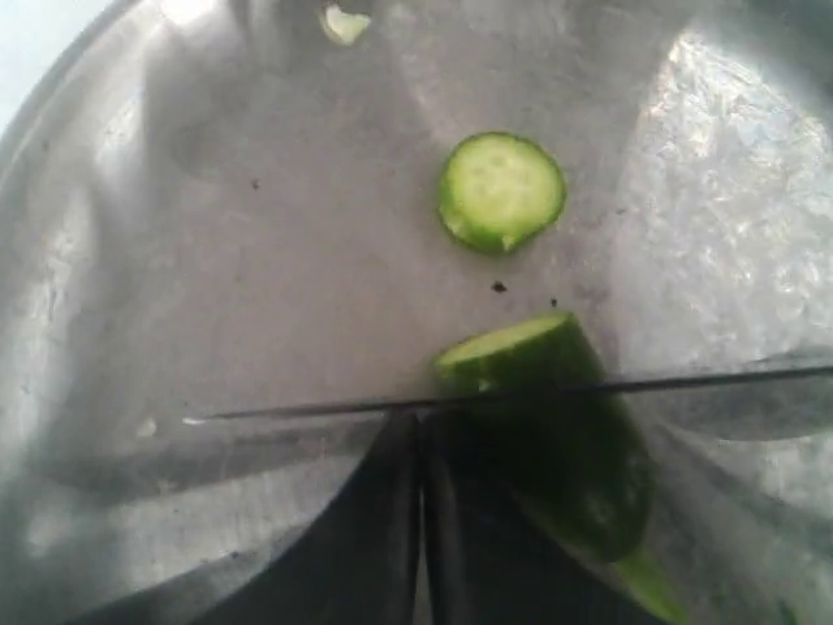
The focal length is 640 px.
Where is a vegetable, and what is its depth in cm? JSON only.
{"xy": [501, 185], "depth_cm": 14.1}
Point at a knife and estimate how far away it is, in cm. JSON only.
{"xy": [785, 367], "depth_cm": 15.2}
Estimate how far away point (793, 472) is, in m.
0.143
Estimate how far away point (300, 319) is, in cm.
13.1
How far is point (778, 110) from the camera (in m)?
0.176
